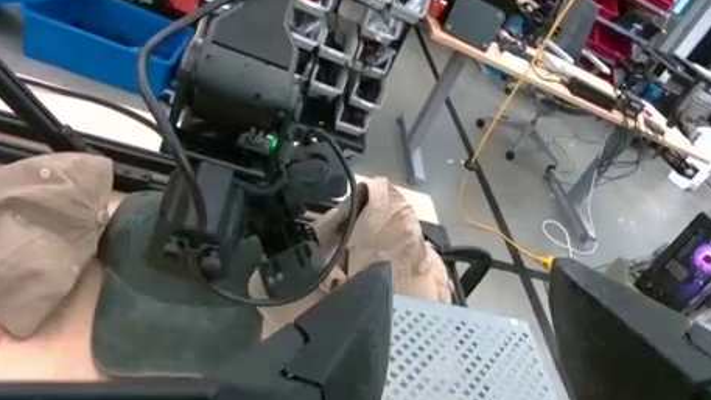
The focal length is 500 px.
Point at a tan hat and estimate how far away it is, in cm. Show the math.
Location: (11, 226)
Opposite edges: (17, 162), (17, 335)
Size in the image = 335 − 162 = 173 px
Physical size ≈ 16.3 cm
Distance = focal length × physical size / size in the image = 500 × 16.3 / 173 = 47.1 cm
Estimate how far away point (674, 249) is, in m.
2.445
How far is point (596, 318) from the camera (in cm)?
8.3
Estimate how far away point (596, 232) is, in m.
3.208
